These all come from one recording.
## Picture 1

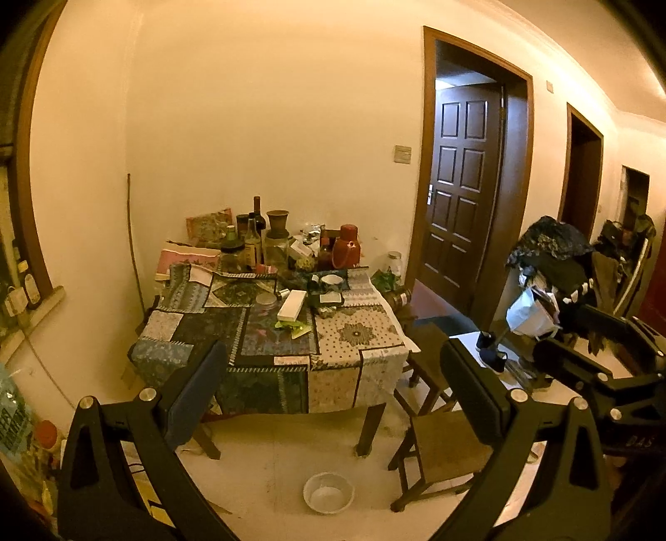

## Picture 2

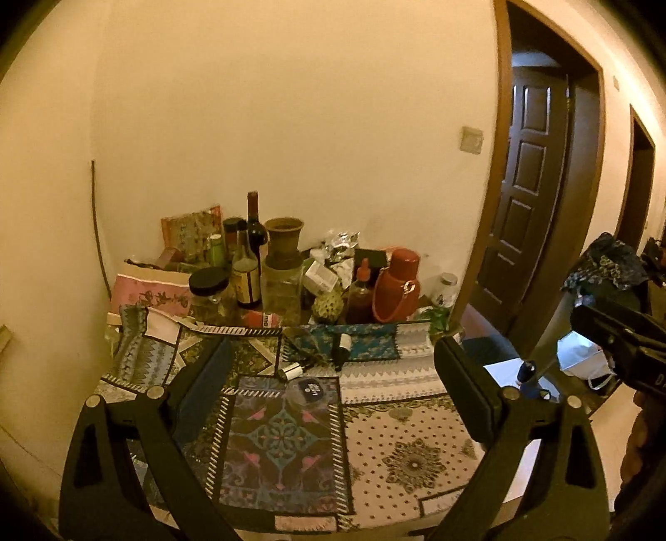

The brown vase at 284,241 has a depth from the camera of 20 in.
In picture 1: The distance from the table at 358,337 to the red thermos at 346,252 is 14 in.
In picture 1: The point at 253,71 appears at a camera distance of 33 in.
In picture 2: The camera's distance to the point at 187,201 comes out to 27 in.
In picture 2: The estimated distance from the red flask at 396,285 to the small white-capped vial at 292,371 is 11 in.
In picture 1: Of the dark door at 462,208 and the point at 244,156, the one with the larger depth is the dark door at 462,208.
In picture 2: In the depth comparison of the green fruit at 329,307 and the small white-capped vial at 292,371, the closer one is the small white-capped vial.
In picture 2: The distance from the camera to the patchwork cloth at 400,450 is 13 in.
